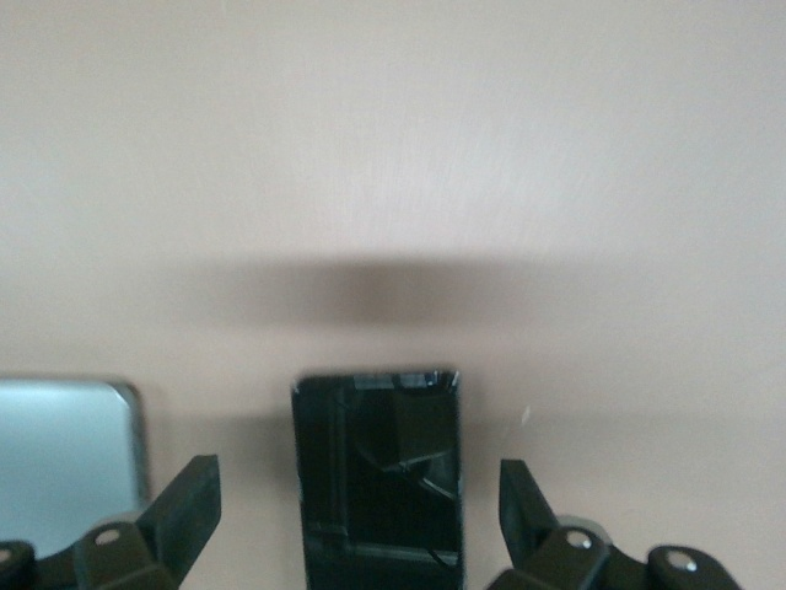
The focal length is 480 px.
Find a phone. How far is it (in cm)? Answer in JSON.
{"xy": [375, 433], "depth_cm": 20.9}
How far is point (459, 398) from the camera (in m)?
0.210
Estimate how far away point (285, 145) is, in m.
0.208
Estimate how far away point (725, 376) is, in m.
0.205
